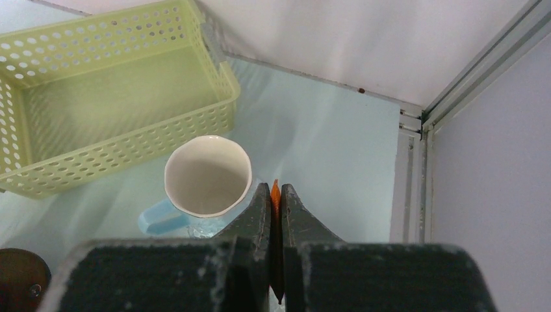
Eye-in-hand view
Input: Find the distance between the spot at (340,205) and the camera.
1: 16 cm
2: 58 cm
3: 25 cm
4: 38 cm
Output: 4: 38 cm
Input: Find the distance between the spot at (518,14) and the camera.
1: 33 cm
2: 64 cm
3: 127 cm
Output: 1: 33 cm
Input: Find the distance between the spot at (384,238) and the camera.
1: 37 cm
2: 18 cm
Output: 1: 37 cm
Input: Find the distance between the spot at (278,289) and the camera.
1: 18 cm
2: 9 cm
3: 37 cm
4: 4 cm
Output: 2: 9 cm
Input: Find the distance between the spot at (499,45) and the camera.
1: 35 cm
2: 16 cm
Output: 1: 35 cm
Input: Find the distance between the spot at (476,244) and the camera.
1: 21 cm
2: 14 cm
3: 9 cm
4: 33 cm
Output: 4: 33 cm
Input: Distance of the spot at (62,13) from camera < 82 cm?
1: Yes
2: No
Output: 1: Yes
